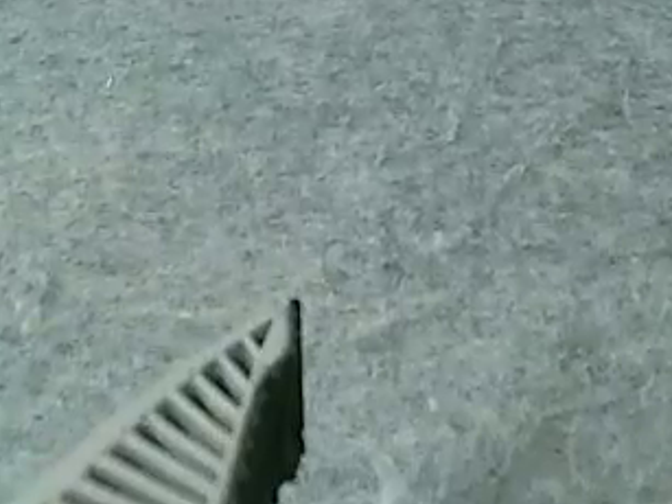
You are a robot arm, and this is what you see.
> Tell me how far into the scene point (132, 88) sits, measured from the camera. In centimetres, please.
About 30.7 centimetres from the camera.
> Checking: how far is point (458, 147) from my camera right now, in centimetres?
About 28.3 centimetres from the camera.
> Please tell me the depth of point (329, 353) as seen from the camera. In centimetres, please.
Estimated at 25.1 centimetres.
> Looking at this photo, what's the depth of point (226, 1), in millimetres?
Close to 328 millimetres.
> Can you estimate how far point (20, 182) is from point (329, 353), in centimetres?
Just about 10.7 centimetres.
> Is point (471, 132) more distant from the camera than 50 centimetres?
no
